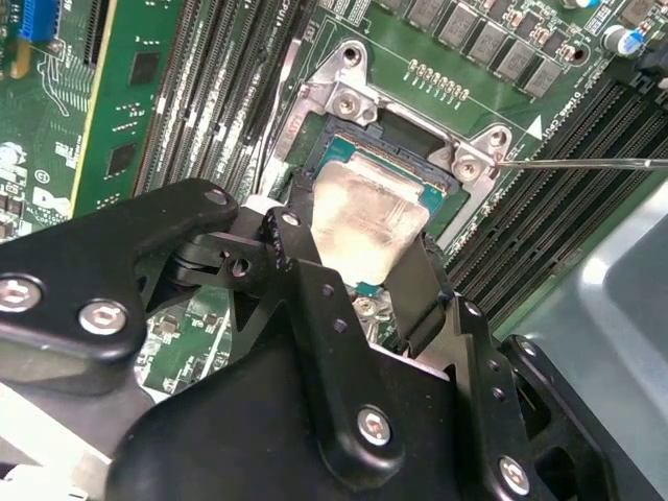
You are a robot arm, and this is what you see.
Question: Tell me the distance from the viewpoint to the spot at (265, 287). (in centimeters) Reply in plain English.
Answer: The camera sees the spot at (265, 287) at a depth of 10.8 centimeters.

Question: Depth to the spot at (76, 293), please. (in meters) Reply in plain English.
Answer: The distance from the camera to the spot at (76, 293) is 0.061 meters.

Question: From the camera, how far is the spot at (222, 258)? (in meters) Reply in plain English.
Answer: The range from the camera to the spot at (222, 258) is 0.104 meters.

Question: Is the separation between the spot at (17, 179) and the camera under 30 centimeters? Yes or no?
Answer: yes

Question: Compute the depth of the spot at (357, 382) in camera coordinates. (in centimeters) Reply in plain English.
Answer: The camera is separated from the spot at (357, 382) by 6.8 centimeters.

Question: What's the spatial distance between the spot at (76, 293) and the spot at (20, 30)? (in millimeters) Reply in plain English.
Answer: The straight-line distance between the spot at (76, 293) and the spot at (20, 30) is 100 millimeters.

